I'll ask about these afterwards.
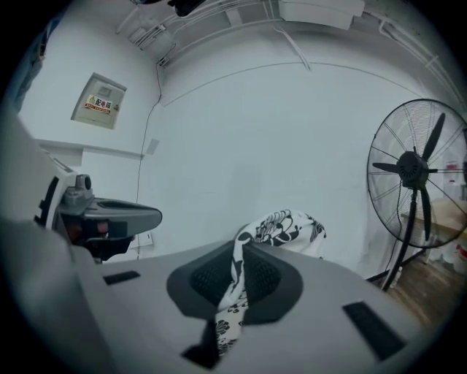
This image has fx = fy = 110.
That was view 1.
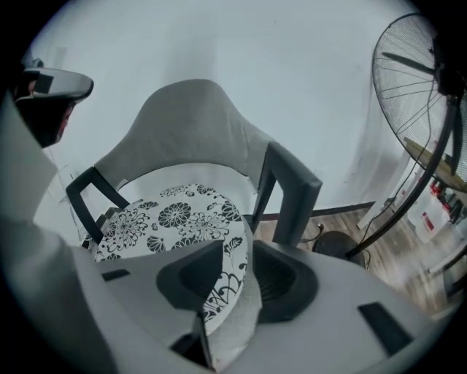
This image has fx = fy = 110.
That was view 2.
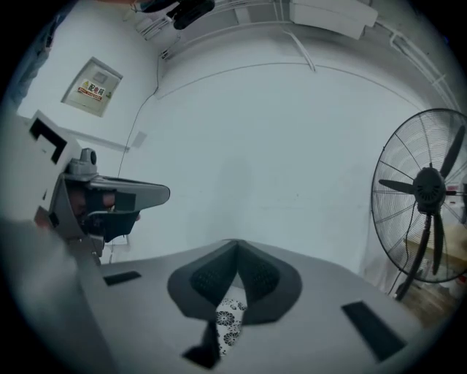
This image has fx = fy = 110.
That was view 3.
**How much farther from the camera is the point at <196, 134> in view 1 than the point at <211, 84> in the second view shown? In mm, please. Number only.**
689

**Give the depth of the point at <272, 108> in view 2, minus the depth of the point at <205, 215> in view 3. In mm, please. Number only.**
-340

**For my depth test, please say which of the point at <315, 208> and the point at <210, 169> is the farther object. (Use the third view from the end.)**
point at <210, 169>

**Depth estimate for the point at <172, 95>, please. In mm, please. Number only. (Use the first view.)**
1065

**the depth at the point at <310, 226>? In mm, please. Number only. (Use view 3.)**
534

